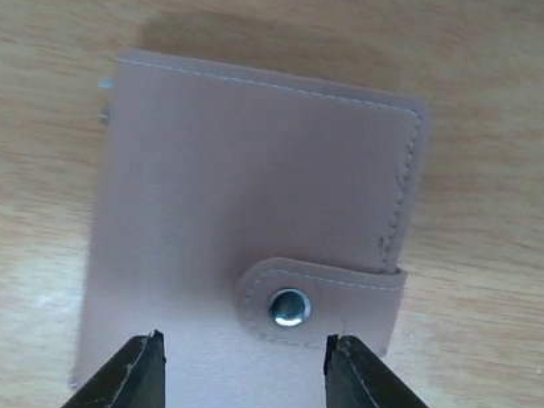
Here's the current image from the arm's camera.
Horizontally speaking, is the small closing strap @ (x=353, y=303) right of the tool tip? Yes
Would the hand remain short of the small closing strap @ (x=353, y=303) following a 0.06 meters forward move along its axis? No
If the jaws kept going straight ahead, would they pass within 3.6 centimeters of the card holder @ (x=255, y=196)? Yes
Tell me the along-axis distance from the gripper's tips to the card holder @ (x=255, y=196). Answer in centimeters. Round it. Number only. 3
